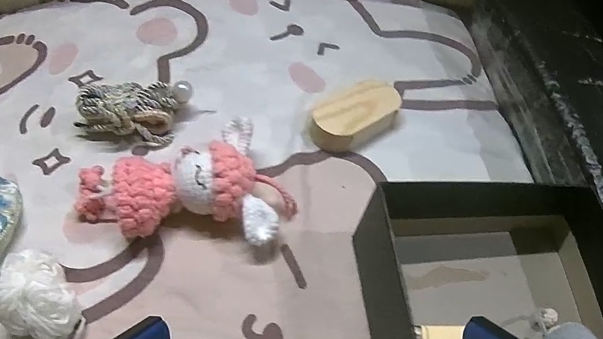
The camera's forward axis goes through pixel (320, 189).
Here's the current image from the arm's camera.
### Determine the vector, in centimeters, from the camera's origin to the white yarn ball, with components along x right, y down, z forward.
(-17.5, 5.1, 23.2)

### What is the position of the pink crochet bunny expressed in the camera frame? Axes: x right, y down, z forward. Answer in centimeters.
(-9.6, -2.1, 29.4)

